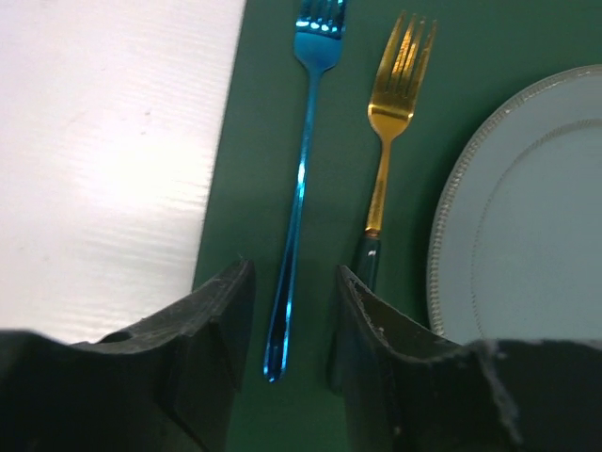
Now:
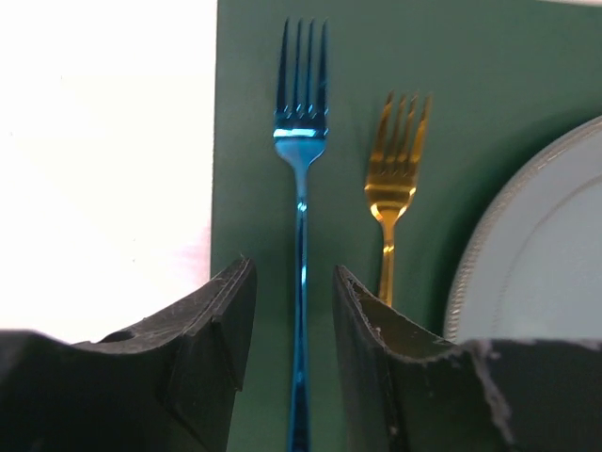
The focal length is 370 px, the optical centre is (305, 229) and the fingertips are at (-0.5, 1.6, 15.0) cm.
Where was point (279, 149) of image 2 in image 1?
[297, 52]
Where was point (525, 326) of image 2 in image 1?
[503, 252]
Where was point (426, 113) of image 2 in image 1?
[430, 41]
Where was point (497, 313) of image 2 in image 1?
[477, 234]
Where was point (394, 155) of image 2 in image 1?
[398, 76]
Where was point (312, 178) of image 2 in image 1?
[323, 89]
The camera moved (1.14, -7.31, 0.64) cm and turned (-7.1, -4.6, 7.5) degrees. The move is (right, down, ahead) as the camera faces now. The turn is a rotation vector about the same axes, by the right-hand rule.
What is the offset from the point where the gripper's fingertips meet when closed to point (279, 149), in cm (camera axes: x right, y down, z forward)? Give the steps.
Same point in image 1: (297, 52)
Lens distortion: small
With the camera's turn undone = (297, 52) rotated by (7.1, 4.6, -7.5) degrees = (299, -7)
Shift in y = -7 - 149 = -156 px
Pixels from centre = -7 - 229 = -236 px
Depth = (focal length × move down - pixels from centre × move ahead) / shift = (370 × (-7.31) - (-236) × 0.64) / (-156) = (-2704.7 - (-151.04)) / (-156) = -2553.66 / (-156) = 16.4 cm
Right of the camera = (x - centre x) × depth / focal length = (279 - 305) × 16.4 / 370 = -1.2 cm
Down from the camera = (y - centre y) × depth / focal length = (149 - 229) × 16.4 / 370 = -3.5 cm
From the fingertips = (right, down, depth) - fingertips = (-1.2, -3.5, 16.4) - (-0.5, 1.6, 15.0) = (-0.7, -5.1, 1.4) cm
Would closing now pinch that exact spot? no
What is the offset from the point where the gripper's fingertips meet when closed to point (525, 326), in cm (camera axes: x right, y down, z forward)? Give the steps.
Same point in image 1: (503, 252)
Lens distortion: small
With the camera's turn undone = (503, 252) rotated by (7.1, 4.6, -7.5) degrees = (542, 177)
Shift in y = 177 - 326 = -149 px
Pixels from centre = 177 - 229 = -52 px
Depth = (focal length × move down - pixels from centre × move ahead) / shift = (370 × (-7.31) - (-52) × 0.64) / (-149) = (-2704.7 - (-33.28)) / (-149) = -2671.42 / (-149) = 17.9 cm
Right of the camera ≈ 10.8 cm
Down from the camera ≈ 4.7 cm
From the fingertips = (right, down, depth) - fingertips = (10.8, 4.7, 17.9) - (-0.5, 1.6, 15.0) = (11.3, 3.1, 2.9) cm
Would closing now pinch that exact spot? no
